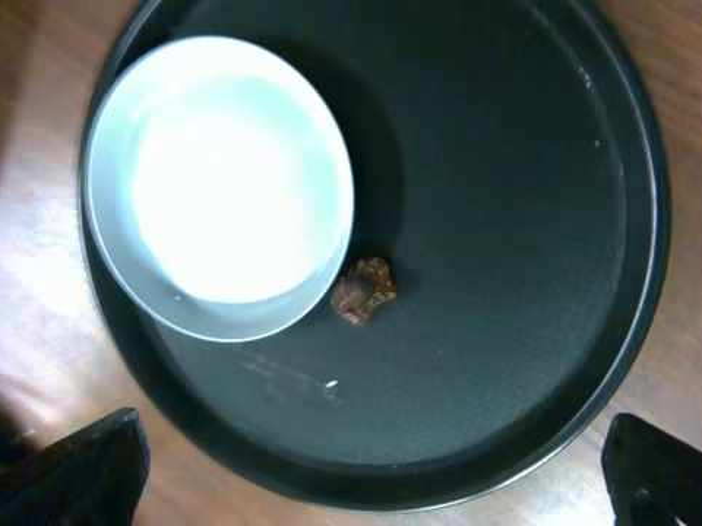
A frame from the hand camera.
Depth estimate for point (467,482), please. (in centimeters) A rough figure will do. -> It's about 29 cm away.
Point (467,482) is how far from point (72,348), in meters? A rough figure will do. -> Looks like 0.32 m.
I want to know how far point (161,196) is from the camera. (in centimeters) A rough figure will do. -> 33 cm.
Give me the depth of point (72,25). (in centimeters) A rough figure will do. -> Roughly 34 cm from the viewpoint.
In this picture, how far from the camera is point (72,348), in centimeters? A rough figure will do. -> It's 39 cm away.
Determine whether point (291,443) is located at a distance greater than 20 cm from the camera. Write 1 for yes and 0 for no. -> 1
